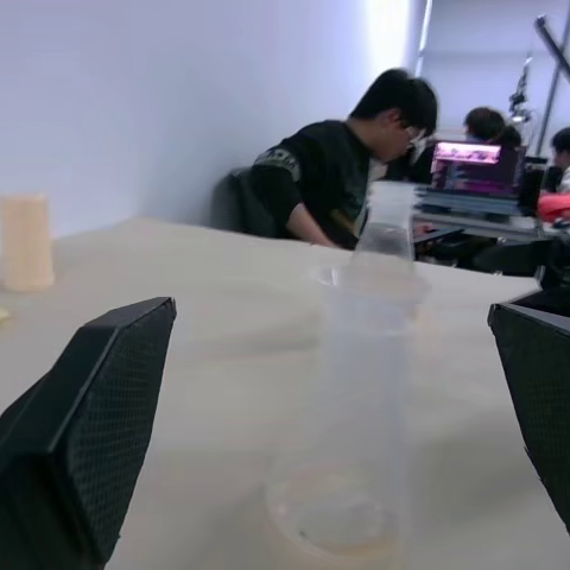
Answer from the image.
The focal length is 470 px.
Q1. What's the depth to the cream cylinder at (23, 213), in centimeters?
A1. 49 cm

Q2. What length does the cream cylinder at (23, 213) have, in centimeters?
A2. 10 cm

